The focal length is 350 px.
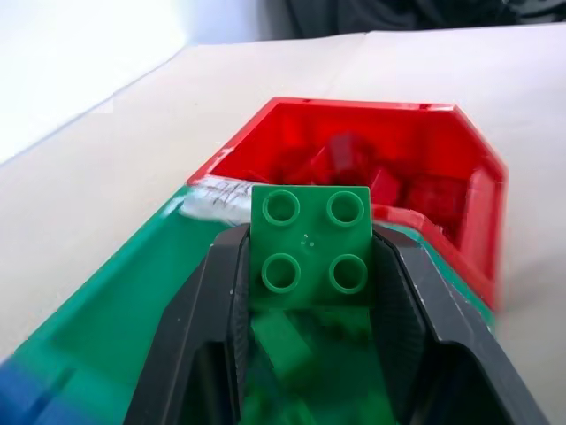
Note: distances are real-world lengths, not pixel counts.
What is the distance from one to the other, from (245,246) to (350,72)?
0.47m

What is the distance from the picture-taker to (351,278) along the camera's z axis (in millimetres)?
86

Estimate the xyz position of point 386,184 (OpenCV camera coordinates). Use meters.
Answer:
(0.071, -0.020, 0.240)

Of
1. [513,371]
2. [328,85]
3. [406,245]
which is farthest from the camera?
[328,85]

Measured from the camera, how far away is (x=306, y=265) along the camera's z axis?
3.44 inches

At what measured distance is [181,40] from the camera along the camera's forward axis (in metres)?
0.64

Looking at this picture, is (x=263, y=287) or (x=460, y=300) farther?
(x=263, y=287)

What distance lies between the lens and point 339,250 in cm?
8.8

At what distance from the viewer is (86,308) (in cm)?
16.6

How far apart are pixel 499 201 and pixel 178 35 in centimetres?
61.2

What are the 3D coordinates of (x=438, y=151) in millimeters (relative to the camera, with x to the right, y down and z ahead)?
(105, -42, 235)

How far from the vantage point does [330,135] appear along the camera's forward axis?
0.888 feet

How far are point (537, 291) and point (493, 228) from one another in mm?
40

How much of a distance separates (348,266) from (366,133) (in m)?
0.19

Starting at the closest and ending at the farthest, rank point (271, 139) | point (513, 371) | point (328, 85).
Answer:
point (513, 371)
point (271, 139)
point (328, 85)

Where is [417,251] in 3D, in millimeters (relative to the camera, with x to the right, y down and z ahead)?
(30, 8, 77)

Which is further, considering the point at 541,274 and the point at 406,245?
the point at 541,274

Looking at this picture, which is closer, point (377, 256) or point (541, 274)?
point (377, 256)

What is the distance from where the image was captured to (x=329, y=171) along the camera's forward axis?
0.25m

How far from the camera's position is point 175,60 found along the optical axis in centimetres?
68.5

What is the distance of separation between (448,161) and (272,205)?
0.18m

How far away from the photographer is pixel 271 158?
275mm

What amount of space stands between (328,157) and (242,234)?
179 mm
